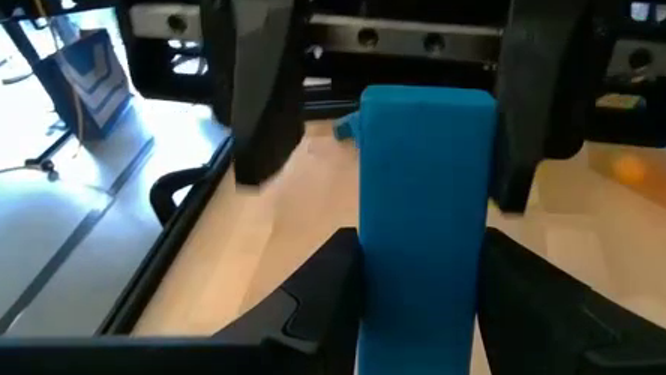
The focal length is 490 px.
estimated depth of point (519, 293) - 7.4 cm
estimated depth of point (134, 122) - 287.7 cm
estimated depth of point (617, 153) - 46.6 cm
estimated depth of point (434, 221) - 9.3 cm
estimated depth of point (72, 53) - 261.5 cm
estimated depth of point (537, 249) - 43.6 cm
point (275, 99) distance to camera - 9.9 cm
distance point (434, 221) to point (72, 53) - 297.1 cm
